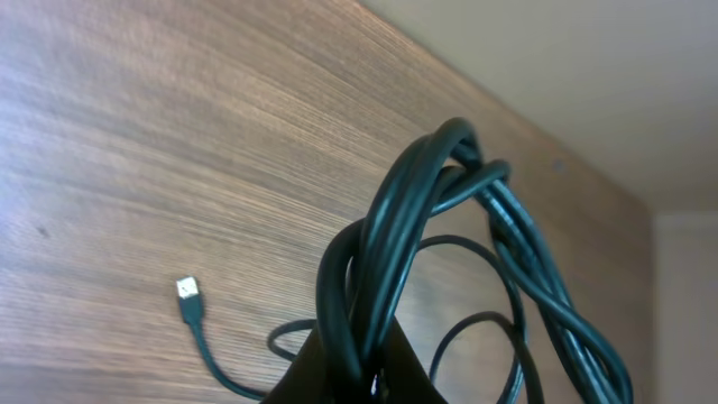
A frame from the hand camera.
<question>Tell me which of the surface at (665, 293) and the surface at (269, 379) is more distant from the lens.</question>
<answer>the surface at (665, 293)</answer>
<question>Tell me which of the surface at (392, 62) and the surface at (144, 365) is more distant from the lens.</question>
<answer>the surface at (392, 62)</answer>
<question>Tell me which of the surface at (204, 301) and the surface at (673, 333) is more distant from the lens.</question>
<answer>the surface at (673, 333)</answer>
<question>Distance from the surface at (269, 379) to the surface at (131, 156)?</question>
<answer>~7.9 inches</answer>
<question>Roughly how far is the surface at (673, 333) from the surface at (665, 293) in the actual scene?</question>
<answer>~2.8 inches</answer>
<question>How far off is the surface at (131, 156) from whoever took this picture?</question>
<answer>~10.2 inches</answer>
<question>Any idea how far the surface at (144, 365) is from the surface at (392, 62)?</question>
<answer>~14.2 inches</answer>
